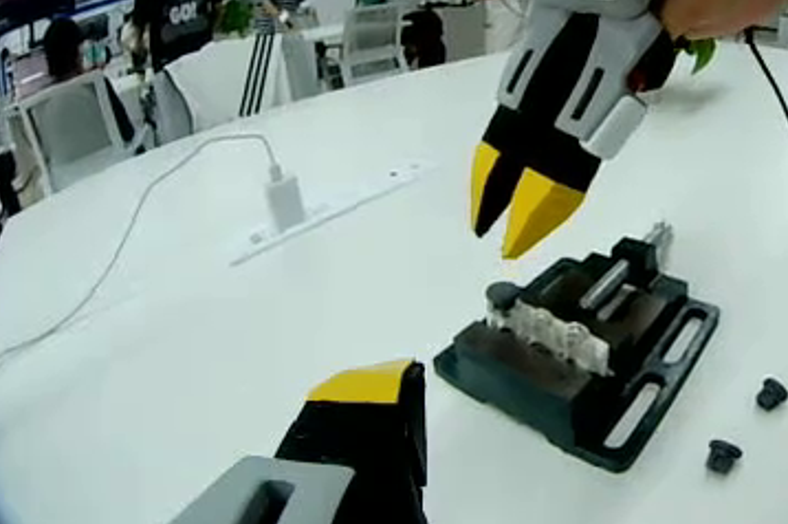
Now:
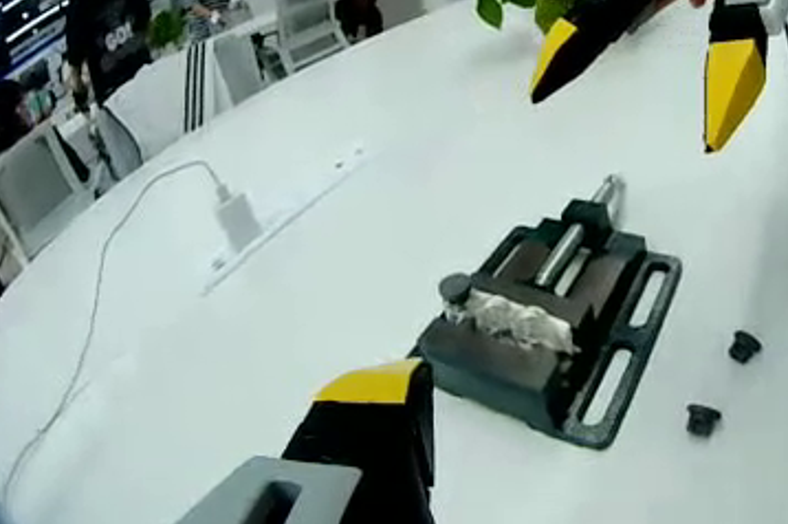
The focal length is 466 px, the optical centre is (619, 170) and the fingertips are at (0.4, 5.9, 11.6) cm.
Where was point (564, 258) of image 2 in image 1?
[608, 289]
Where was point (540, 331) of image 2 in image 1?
[577, 348]
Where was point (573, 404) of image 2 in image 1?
[597, 425]
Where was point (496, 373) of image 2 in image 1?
[527, 381]
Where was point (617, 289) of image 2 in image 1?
[655, 325]
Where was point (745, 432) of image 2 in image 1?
[764, 472]
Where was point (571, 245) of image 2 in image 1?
[616, 278]
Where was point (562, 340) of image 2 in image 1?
[597, 360]
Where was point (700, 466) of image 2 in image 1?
[717, 499]
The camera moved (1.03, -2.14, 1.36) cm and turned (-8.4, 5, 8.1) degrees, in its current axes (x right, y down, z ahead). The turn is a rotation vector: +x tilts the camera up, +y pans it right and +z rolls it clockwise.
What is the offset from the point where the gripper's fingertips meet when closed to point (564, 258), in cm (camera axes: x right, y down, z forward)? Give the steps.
Same point in image 1: (608, 289)
Lens distortion: small
With the camera's turn undone = (608, 289) rotated by (8.4, -5, -8.1) degrees = (580, 222)
Shift in y = 222 - 258 = -36 px
Pixels from centre = 222 - 170 = 52 px
Depth = (focal length * move down - pixels from centre * move ahead) / shift = (466 * (-2.14) - 52 * 1.36) / (-36) = (-997.24 - 70.72) / (-36) = -1067.96 / (-36) = 29.7 cm
Right of the camera = (x - centre x) * depth / focal length = (564 - 619) * 29.7 / 466 = -3.5 cm
Down from the camera = (y - centre y) * depth / focal length = (258 - 170) * 29.7 / 466 = 5.6 cm
Offset = (right, down, depth) - fingertips = (-3.5, 5.6, 29.7) - (0.4, 5.9, 11.6) = (-3.9, -0.3, 18.1) cm
Between the fingers? no
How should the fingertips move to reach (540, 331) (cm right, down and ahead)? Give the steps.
Same point in image 1: (577, 348)
Lens distortion: small
With the camera's turn undone = (577, 348) rotated by (8.4, -5, -8.1) degrees = (558, 282)
Shift in y = 282 - 331 = -49 px
Pixels from centre = 282 - 170 = 112 px
Depth = (focal length * move down - pixels from centre * move ahead) / shift = (466 * (-2.14) - 112 * 1.36) / (-49) = (-997.24 - 152.32) / (-49) = -1149.56 / (-49) = 23.5 cm
Right of the camera ≈ -4.2 cm
Down from the camera ≈ 8.5 cm
Offset = (right, down, depth) - fingertips = (-4.2, 8.5, 23.5) - (0.4, 5.9, 11.6) = (-4.6, 2.6, 11.9) cm
Between the fingers? no
